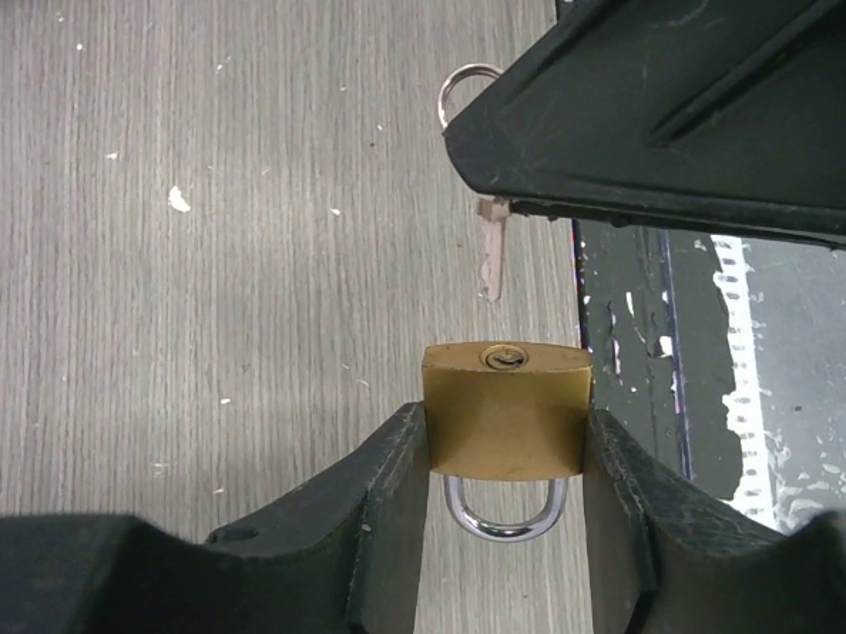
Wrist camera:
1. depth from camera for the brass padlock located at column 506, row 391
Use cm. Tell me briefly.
13.1 cm, roughly.
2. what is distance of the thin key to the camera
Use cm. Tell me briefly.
11.2 cm, roughly.
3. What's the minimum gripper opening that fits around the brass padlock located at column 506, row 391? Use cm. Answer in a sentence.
My estimate is 3.6 cm.
